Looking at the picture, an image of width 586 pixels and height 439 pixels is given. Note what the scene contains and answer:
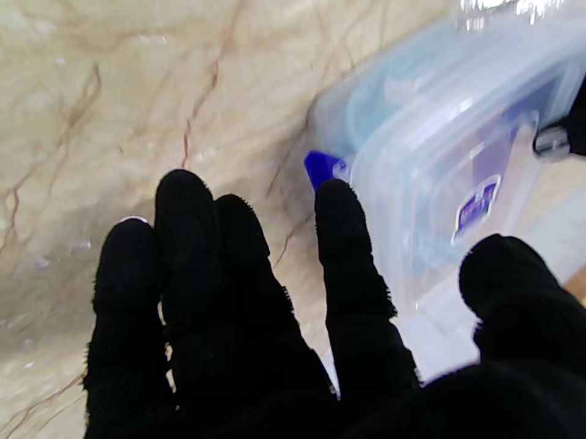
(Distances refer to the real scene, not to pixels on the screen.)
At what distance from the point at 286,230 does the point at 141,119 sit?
0.131 meters

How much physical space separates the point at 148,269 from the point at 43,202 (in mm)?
90

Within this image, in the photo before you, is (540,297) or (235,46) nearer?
(540,297)

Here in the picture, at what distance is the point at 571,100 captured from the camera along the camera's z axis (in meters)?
0.220

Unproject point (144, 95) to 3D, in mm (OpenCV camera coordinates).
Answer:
(-63, -52, 139)

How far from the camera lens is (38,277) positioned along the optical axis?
0.165m

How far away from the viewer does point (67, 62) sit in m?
0.119

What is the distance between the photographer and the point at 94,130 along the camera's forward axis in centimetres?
13.7

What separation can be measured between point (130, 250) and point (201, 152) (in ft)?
0.295

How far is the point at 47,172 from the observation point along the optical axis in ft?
0.451

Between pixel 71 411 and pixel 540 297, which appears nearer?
pixel 540 297

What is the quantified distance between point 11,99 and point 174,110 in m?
0.058

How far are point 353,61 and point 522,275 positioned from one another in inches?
5.76

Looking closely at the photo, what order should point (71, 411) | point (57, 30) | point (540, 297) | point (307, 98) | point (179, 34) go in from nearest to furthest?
point (540, 297) → point (57, 30) → point (179, 34) → point (307, 98) → point (71, 411)

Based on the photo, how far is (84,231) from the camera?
0.533 feet

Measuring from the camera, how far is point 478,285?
8.9 cm

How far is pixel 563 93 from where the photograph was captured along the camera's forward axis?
0.215m

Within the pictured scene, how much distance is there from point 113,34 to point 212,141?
6.2cm

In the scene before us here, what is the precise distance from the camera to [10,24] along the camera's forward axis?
105mm

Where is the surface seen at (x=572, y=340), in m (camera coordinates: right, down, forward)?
(0.054, 0.023, 0.064)

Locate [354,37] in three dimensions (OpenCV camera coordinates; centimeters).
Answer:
(3.2, -9.6, 17.5)

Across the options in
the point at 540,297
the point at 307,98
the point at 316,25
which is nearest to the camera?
the point at 540,297

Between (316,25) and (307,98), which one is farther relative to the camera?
(307,98)
